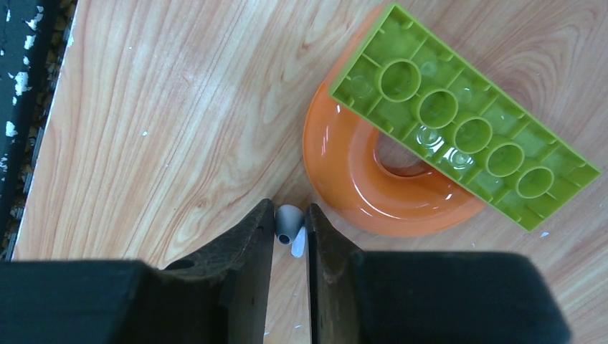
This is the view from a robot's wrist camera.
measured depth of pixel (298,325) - 190 mm
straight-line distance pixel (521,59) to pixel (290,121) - 97 mm
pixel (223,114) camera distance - 132 mm
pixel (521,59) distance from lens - 123 mm
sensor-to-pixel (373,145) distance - 127 mm
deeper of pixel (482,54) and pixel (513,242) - pixel (513,242)
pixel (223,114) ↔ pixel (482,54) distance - 108 mm
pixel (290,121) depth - 133 mm
